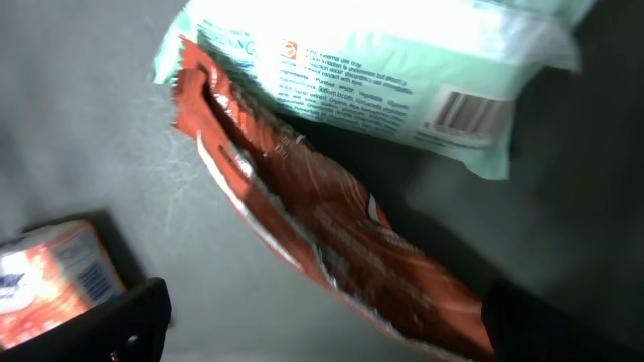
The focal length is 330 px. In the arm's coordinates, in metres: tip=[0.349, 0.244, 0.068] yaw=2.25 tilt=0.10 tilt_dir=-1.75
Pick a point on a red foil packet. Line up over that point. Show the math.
Red foil packet: at (303, 202)
Spot straight below the gripper: (324, 270)
Gap right in the image ≈ -0.009 m
Gap up in the image ≈ 0.020 m
Image right, in the arm's axes = (cos(yaw), sin(yaw)) = (cos(2.25), sin(2.25)) = (-0.628, 0.778)
Image up, in the arm's axes = (-sin(yaw), cos(yaw)) = (-0.778, -0.628)
Move = gap right × image right + gap up × image up = -0.009 × (-0.628, 0.778) + 0.020 × (-0.778, -0.628) = (-0.010, -0.020) m
New position = tip + move = (0.349, 0.244) + (-0.010, -0.020) = (0.339, 0.224) m
Length of the move = √((-0.010)² + (-0.020)²) = 0.022 m
Lined up to begin with (within 0.02 m)? 0.022 ≥ 0.02, so no
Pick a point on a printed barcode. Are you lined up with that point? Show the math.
Printed barcode: at (473, 116)
Spot straight below the gripper: (324, 270)
Gap right in the image ≈ 0.043 m
Gap up in the image ≈ 0.050 m
Image right, in the arm's axes = (cos(yaw), sin(yaw)) = (cos(2.25), sin(2.25)) = (-0.628, 0.778)
Image up, in the arm's axes = (-sin(yaw), cos(yaw)) = (-0.778, -0.628)
Move = gap right × image right + gap up × image up = 0.043 × (-0.628, 0.778) + 0.050 × (-0.778, -0.628) = (-0.066, 0.002) m
New position = tip + move = (0.349, 0.244) + (-0.066, 0.002) = (0.283, 0.246) m
Length of the move = √((-0.066)² + 0.002²) = 0.066 m
Lined up (within 0.02 m)? 0.066 ≥ 0.02, so no
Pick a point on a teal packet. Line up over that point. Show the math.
Teal packet: at (408, 71)
Spot straight below the gripper: (324, 270)
Gap right in the image ≈ 0.022 m
Gap up in the image ≈ 0.062 m
Image right, in the arm's axes = (cos(yaw), sin(yaw)) = (cos(2.25), sin(2.25)) = (-0.628, 0.778)
Image up, in the arm's axes = (-sin(yaw), cos(yaw)) = (-0.778, -0.628)
Move = gap right × image right + gap up × image up = 0.022 × (-0.628, 0.778) + 0.062 × (-0.778, -0.628) = (-0.062, -0.022) m
New position = tip + move = (0.349, 0.244) + (-0.062, -0.022) = (0.287, 0.222) m
Length of the move = √((-0.062)² + (-0.022)²) = 0.066 m
Lined up to begin with (within 0.02 m)? 0.066 ≥ 0.02, so no
